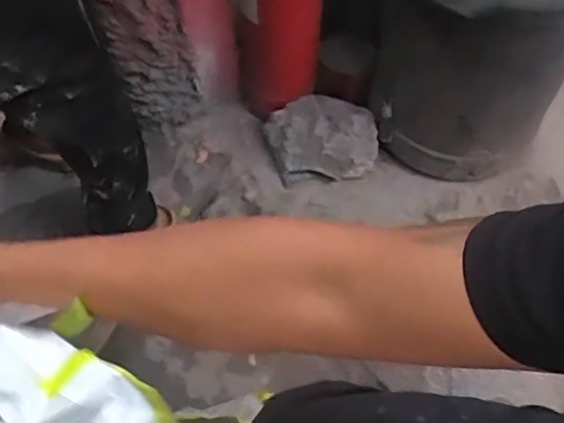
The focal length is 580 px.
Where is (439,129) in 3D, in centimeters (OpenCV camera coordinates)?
(24.0, -12.6, 88.9)

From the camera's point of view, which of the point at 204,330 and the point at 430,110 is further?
the point at 430,110

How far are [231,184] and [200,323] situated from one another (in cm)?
63.1

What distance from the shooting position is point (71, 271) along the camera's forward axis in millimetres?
374

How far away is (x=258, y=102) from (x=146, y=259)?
0.71 metres

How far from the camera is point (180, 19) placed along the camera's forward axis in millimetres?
880

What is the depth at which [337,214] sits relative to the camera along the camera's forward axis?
3.169ft

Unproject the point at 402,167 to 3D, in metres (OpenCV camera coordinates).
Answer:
(0.203, -0.074, 0.975)

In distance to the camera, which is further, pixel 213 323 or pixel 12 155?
pixel 12 155

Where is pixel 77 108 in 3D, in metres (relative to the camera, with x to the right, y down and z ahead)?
(-0.246, -0.123, 0.699)

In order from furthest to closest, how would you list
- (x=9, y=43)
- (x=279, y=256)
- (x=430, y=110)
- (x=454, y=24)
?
(x=430, y=110) > (x=454, y=24) > (x=9, y=43) > (x=279, y=256)

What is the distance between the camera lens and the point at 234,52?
38.10 inches

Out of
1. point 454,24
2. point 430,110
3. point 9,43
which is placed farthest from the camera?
point 430,110

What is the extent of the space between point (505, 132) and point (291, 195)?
0.35 metres

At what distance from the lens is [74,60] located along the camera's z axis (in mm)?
633

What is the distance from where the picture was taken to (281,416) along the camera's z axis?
50.5cm

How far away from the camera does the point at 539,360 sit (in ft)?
0.93

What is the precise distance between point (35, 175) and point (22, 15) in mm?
573

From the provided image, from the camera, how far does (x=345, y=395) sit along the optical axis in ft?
1.67

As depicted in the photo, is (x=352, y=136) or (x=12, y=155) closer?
(x=352, y=136)

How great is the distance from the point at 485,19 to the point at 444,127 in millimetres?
212

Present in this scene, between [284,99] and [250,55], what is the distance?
0.10m

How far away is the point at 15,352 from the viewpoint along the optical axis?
386 mm
